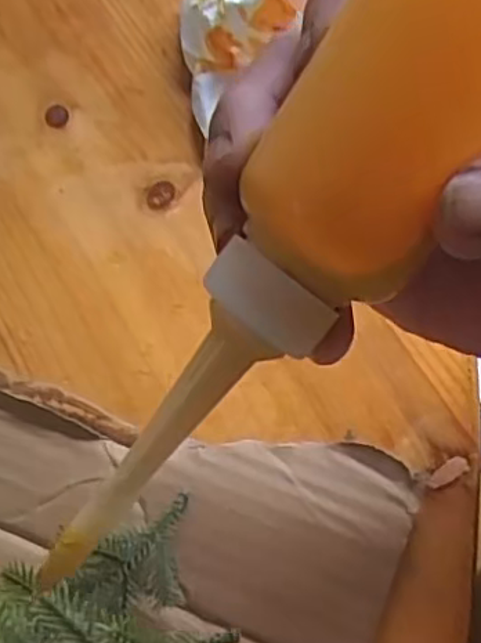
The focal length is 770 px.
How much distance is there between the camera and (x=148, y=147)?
14.65 inches

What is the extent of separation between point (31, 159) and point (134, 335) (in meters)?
0.110

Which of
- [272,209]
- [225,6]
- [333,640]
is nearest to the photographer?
[272,209]

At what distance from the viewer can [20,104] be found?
0.391 meters

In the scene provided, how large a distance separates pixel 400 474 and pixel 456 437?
33mm

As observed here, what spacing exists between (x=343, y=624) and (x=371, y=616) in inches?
0.41

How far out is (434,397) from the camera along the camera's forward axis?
311 millimetres

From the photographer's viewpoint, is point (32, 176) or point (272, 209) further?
point (32, 176)

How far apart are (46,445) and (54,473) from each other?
1.1 cm

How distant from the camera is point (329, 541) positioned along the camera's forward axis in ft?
0.919

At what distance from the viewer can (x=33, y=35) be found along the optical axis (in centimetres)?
41.2

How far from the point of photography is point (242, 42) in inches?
14.57

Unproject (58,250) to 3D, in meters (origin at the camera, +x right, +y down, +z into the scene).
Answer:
(-0.082, -0.032, 0.354)

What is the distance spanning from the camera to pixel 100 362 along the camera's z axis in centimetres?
32.7

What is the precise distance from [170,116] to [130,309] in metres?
0.103

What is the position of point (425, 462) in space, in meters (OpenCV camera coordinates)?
(0.074, 0.056, 0.302)

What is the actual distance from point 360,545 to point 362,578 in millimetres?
12

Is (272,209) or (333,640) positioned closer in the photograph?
(272,209)

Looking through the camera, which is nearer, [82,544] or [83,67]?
[82,544]

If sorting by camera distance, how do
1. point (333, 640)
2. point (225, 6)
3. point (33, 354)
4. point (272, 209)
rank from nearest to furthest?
1. point (272, 209)
2. point (333, 640)
3. point (33, 354)
4. point (225, 6)

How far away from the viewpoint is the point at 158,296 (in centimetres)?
33.8

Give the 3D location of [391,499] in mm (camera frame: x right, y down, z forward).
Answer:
(57, 68, 286)

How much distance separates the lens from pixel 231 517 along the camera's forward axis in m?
0.284
